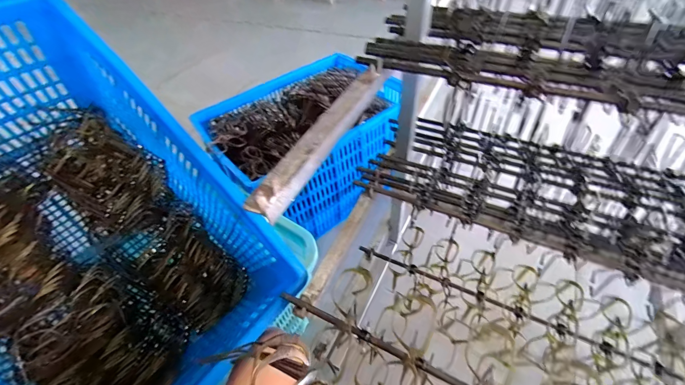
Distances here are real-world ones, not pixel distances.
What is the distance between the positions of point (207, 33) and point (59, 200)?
71.74 inches

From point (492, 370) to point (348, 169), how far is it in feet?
2.23

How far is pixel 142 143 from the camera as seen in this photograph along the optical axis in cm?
75.1

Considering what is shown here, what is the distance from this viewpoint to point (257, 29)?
2290 mm

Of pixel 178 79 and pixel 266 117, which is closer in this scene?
pixel 266 117

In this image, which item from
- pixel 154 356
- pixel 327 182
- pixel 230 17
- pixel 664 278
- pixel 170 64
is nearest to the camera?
pixel 664 278

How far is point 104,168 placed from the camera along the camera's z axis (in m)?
0.70

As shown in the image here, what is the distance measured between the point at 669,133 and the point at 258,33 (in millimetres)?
2364

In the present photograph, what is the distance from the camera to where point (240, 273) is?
0.83m

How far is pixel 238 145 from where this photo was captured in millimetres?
953

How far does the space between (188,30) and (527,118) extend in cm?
208.4

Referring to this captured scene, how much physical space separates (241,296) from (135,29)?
1774mm

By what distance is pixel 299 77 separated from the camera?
3.907ft

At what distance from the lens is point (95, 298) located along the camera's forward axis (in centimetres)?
59.5

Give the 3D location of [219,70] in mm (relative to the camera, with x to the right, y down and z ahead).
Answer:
(-852, -849, 2172)

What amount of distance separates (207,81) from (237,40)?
375 millimetres

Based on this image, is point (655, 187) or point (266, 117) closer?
point (655, 187)

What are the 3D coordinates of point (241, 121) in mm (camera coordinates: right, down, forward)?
(-333, -235, 1032)

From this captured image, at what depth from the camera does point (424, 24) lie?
0.50 meters

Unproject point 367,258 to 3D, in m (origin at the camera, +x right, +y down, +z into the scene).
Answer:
(0.069, 0.177, 0.842)

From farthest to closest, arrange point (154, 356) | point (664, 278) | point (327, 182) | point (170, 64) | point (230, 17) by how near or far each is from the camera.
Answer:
point (230, 17) > point (170, 64) > point (327, 182) > point (154, 356) > point (664, 278)

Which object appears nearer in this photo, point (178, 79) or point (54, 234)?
point (54, 234)

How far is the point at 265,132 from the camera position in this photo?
3.341ft
